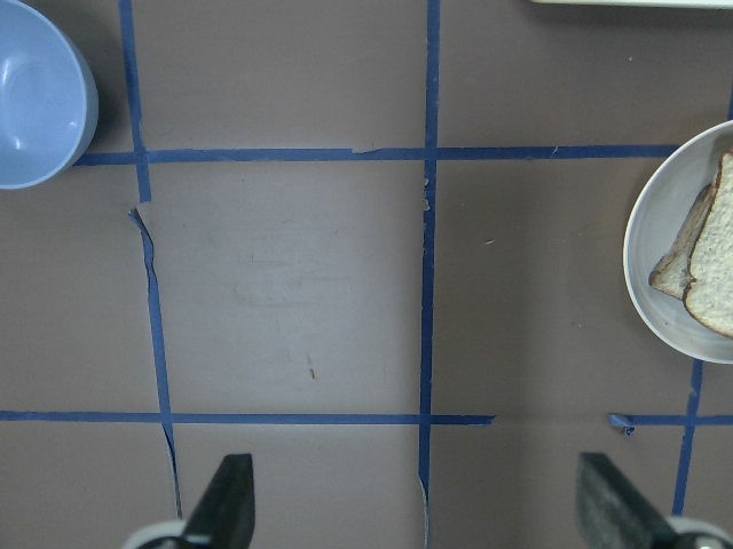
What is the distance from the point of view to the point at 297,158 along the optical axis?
0.447 m

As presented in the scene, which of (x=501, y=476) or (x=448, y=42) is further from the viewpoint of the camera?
(x=501, y=476)

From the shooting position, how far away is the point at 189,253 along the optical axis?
469 mm

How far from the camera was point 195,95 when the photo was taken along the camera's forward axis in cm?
43.8

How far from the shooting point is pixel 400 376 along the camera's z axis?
48.8cm

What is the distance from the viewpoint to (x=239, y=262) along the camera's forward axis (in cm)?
46.9

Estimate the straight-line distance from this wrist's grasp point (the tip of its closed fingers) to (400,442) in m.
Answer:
0.357

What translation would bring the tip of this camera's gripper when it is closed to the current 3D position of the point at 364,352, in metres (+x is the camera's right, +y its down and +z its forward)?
(-0.017, 0.012, 0.323)

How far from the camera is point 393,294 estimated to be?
1.543 feet

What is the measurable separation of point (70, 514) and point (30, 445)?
8.2 cm

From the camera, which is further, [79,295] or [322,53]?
[79,295]

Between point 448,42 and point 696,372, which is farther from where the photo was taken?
point 696,372

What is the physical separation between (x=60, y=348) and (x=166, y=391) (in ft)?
0.347

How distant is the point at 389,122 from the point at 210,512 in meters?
0.372

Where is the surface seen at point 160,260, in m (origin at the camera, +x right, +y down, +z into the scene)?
(-0.185, -0.015, 0.471)

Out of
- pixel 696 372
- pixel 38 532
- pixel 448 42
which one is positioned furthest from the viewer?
pixel 38 532

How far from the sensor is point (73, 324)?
0.488 meters

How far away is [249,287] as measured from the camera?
1.555 feet

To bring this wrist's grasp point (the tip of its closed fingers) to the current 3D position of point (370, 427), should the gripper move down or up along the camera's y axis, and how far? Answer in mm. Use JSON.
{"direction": "down", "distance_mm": 84}

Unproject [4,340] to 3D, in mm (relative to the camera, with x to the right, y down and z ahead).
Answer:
(-341, 59, 494)

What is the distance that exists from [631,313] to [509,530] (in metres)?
0.241

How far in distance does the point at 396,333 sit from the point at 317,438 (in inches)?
5.10

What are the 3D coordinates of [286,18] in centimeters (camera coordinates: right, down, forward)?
(-6.6, -20.5, 42.2)

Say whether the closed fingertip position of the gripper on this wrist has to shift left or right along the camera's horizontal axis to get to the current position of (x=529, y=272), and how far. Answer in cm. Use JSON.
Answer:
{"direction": "right", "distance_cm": 12.6}

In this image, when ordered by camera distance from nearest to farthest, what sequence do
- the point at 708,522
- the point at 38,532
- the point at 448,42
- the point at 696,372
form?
1. the point at 448,42
2. the point at 696,372
3. the point at 708,522
4. the point at 38,532

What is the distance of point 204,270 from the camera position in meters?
0.472

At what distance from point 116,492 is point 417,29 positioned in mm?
514
